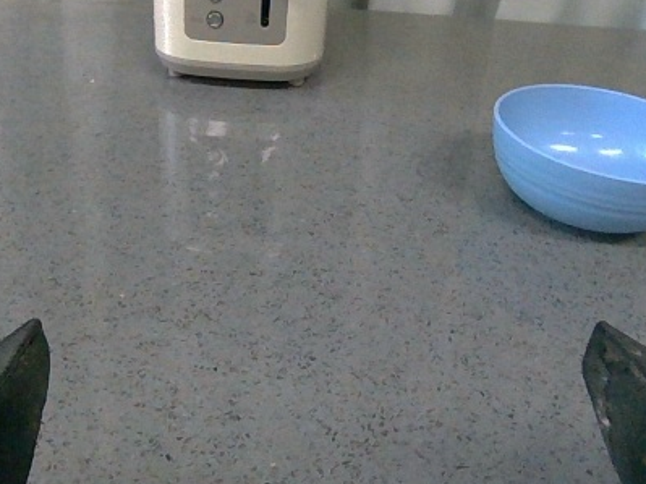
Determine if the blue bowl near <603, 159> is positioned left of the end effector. No
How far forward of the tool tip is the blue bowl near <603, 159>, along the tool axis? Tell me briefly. Around 326 mm forward.
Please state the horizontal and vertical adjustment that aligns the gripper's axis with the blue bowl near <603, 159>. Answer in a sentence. Go 238 mm right and 124 mm down.
